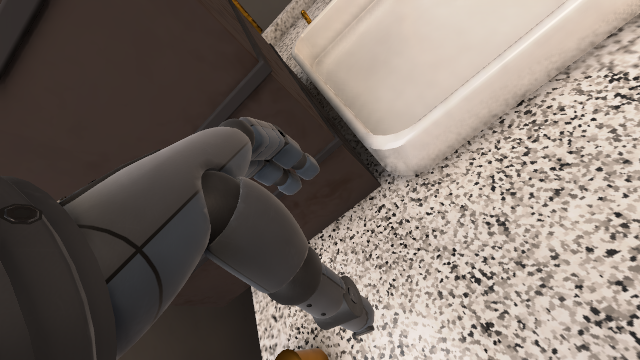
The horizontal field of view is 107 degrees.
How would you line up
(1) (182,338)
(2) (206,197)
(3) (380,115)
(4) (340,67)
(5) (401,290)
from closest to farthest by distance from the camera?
(2) (206,197) < (5) (401,290) < (3) (380,115) < (4) (340,67) < (1) (182,338)

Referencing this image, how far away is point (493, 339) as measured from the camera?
0.237 metres

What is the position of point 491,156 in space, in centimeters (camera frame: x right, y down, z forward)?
(22.2, -3.0, 30.8)

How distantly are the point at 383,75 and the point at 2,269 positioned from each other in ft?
1.695

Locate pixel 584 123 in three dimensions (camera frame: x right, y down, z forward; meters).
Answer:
(0.296, -0.063, 0.266)

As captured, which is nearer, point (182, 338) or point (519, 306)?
point (519, 306)

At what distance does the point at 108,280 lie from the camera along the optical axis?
0.136 feet

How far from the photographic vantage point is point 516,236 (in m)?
0.260

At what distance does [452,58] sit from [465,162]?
0.188 metres

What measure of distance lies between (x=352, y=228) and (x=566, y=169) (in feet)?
0.869

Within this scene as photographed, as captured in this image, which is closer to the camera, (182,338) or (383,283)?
(383,283)

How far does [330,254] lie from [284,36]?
0.850 meters

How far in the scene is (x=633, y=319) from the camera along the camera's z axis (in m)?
0.195

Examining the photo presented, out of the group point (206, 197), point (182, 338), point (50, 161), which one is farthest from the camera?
point (182, 338)

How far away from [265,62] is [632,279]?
36.2cm

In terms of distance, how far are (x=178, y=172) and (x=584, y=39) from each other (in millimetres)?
432

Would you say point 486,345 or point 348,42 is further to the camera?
point 348,42

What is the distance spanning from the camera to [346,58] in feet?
1.863

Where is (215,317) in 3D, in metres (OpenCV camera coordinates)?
(-0.446, 0.587, 1.016)

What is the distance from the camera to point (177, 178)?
0.060 meters

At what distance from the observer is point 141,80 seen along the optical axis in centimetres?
18.0

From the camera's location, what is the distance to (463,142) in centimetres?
32.9

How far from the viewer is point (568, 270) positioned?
0.745 ft
